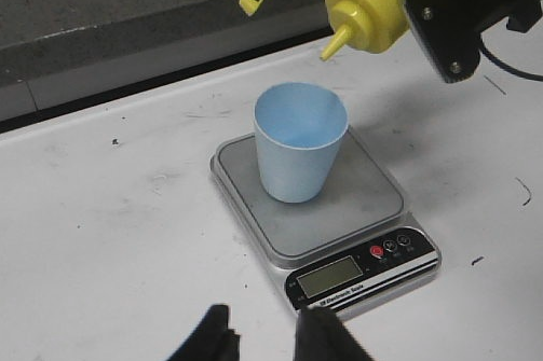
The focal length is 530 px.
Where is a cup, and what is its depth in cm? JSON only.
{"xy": [300, 116], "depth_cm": 45.3}
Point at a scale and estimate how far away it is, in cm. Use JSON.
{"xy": [348, 250], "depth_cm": 45.3}
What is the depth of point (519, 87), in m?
0.637
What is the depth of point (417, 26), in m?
0.326
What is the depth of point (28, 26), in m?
0.493
